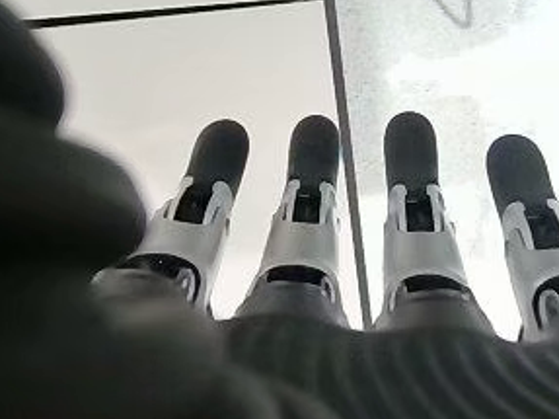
Of the point at (509, 112) and the point at (283, 82), the lower depth value goes to the point at (283, 82).
Between the point at (283, 34) and the point at (460, 133), the one more in the foreground is the point at (283, 34).
The depth of the point at (295, 22) is 43.3cm.
The distance from the camera to the point at (484, 129) is 56.6cm.
